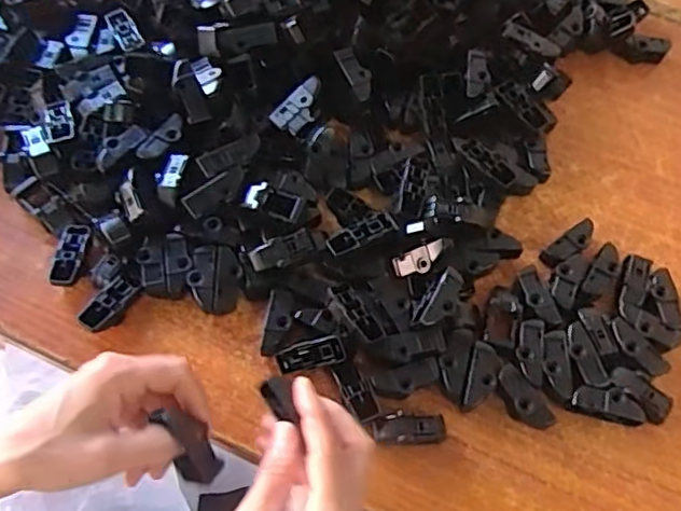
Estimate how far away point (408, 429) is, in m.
0.41
